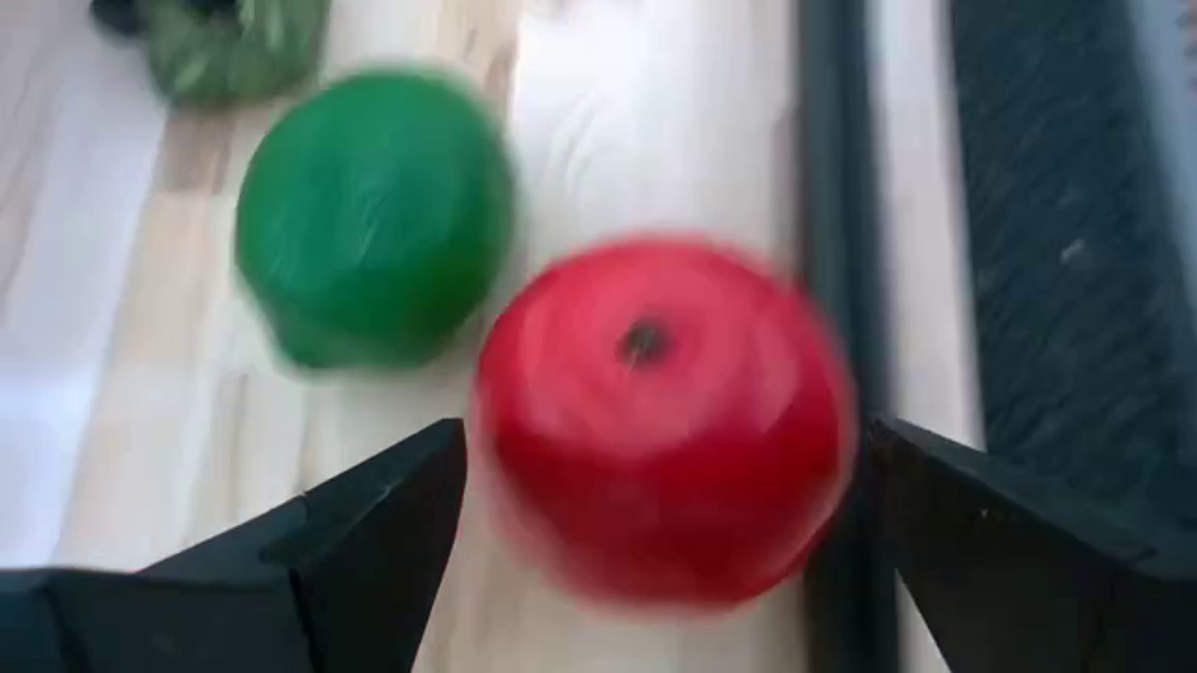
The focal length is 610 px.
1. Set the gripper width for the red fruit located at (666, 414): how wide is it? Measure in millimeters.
72
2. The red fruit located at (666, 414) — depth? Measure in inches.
3.9
